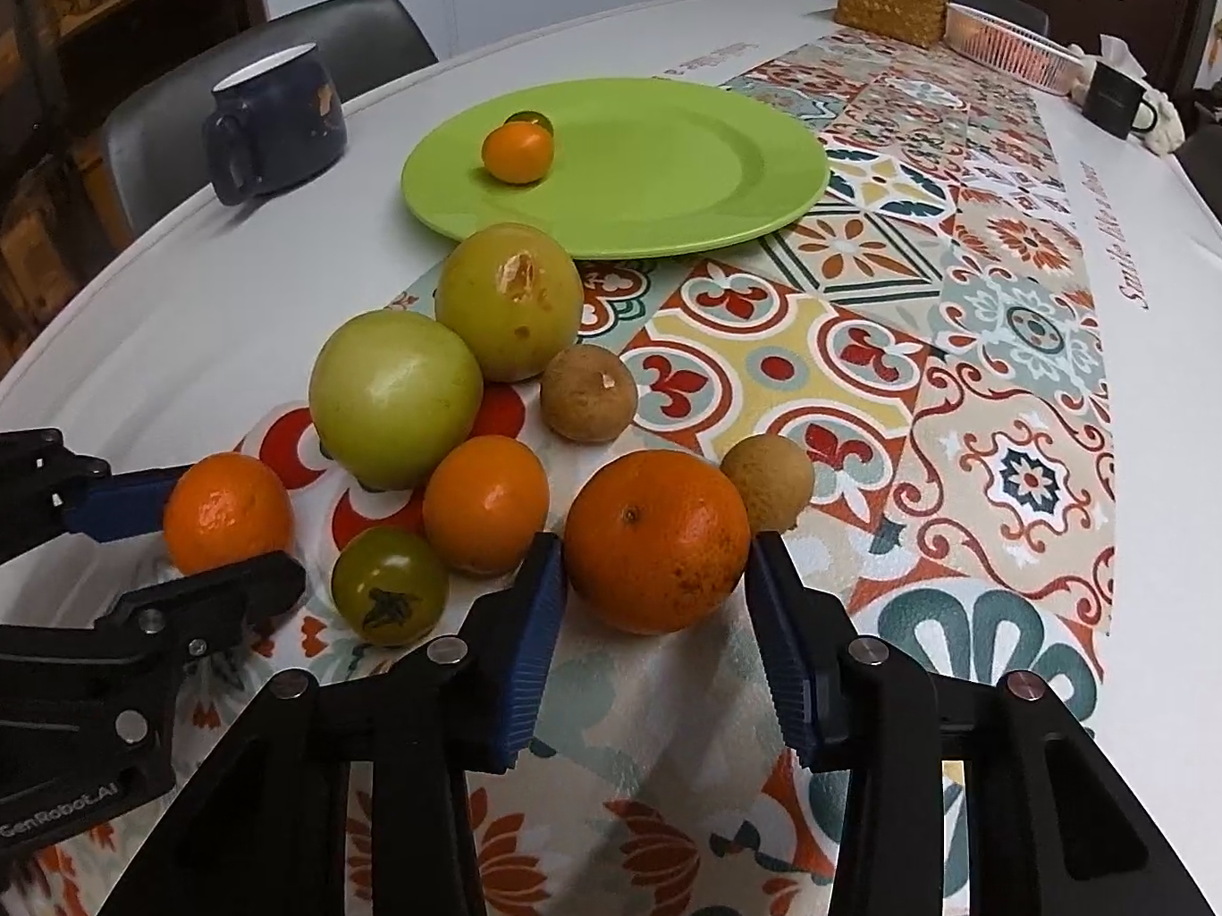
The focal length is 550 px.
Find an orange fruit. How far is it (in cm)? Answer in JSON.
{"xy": [655, 531], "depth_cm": 10.6}
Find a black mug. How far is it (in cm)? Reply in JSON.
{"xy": [273, 131], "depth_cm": 25.2}
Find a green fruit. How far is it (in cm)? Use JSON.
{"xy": [397, 385], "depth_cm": 12.6}
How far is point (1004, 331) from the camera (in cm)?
20.8
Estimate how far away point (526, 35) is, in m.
0.53
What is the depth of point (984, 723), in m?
0.06
